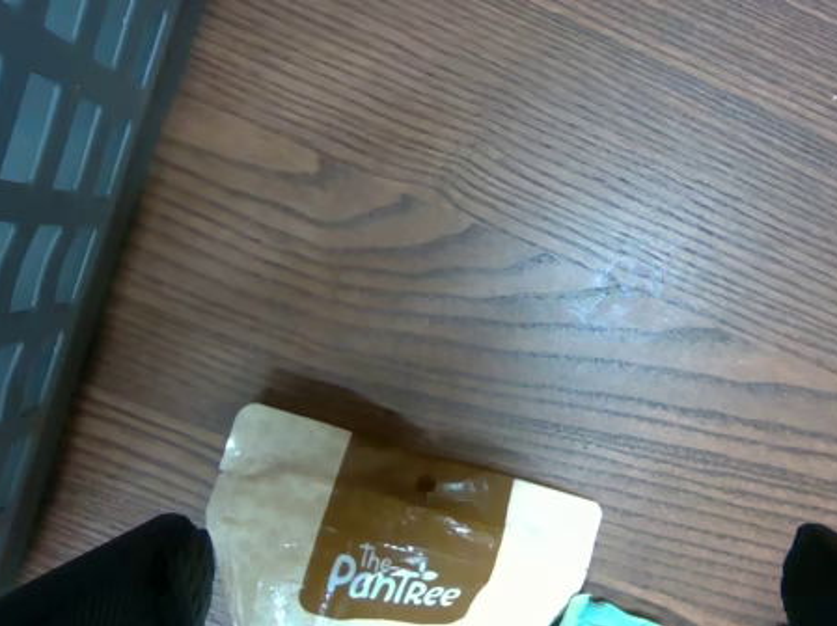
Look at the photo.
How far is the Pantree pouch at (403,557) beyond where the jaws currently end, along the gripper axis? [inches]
3.8
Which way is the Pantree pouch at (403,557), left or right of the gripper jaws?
left
